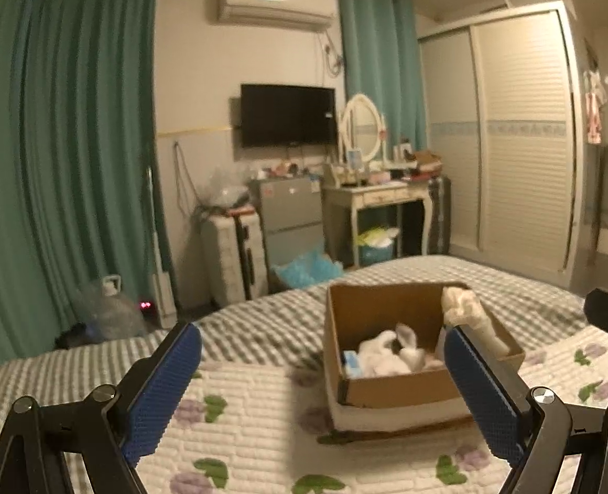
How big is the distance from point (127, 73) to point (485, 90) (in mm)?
2547

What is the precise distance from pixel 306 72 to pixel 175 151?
3.587ft

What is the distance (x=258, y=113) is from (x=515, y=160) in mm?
1861

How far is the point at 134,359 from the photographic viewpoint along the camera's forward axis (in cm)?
42.3

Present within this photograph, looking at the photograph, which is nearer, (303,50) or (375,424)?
(375,424)

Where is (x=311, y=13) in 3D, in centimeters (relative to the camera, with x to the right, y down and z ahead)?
(3.4, -165.6, 186.9)

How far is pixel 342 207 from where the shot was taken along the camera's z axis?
2.169 m

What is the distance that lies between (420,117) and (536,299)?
2529mm

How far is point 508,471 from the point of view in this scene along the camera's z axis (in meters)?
0.228

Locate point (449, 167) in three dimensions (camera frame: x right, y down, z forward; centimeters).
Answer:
(125.7, -68.3, 254.6)

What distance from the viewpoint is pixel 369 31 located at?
218.5cm

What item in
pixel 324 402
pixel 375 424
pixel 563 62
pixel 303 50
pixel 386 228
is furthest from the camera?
pixel 386 228

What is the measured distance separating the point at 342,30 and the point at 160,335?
8.418 feet

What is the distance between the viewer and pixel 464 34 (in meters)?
1.977

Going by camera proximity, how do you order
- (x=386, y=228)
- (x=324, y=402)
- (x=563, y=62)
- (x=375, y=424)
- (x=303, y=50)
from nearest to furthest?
(x=375, y=424)
(x=324, y=402)
(x=563, y=62)
(x=303, y=50)
(x=386, y=228)

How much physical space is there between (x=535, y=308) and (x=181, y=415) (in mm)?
602

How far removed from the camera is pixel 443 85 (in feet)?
7.721

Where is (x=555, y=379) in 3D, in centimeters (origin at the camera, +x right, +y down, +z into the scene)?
(35.9, 19.6, 33.3)

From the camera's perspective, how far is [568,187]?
160.1 cm

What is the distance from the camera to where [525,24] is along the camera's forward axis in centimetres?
146.8

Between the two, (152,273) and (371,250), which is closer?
(152,273)

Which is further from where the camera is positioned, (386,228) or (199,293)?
(386,228)

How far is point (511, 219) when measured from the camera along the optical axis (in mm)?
2079
